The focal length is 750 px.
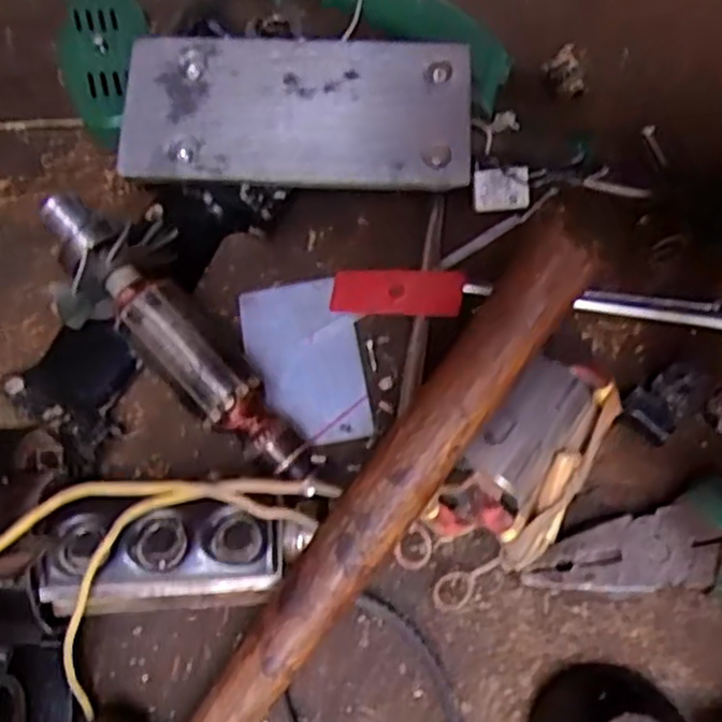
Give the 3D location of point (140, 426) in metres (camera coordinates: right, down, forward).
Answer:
(-0.095, 0.028, 0.324)

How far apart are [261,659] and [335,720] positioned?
49 millimetres

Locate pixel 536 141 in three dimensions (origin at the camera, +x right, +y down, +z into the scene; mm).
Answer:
(86, -108, 372)

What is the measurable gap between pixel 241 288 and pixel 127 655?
16.6 centimetres

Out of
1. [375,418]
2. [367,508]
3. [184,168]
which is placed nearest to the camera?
[367,508]

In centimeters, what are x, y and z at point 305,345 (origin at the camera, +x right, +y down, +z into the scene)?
(-2.5, -0.7, 33.5)

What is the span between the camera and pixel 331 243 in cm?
36.8

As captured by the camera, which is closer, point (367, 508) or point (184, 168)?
point (367, 508)

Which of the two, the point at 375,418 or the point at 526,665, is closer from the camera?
the point at 526,665

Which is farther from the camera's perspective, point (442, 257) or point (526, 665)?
point (442, 257)

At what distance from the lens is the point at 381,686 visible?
10.84 inches

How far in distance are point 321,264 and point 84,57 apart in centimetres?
18.5

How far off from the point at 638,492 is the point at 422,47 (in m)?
0.232

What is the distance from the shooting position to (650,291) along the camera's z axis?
0.347 meters

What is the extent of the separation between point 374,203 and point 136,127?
0.121 meters

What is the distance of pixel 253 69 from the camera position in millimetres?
371

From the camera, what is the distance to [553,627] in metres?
0.282

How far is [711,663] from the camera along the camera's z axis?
0.900 ft

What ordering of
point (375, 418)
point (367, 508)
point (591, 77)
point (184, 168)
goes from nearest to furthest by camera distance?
point (367, 508), point (375, 418), point (184, 168), point (591, 77)

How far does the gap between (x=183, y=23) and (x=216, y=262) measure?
6.78 inches

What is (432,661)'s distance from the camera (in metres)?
0.273

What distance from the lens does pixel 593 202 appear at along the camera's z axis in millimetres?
368

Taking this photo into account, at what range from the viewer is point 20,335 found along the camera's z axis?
35.0cm
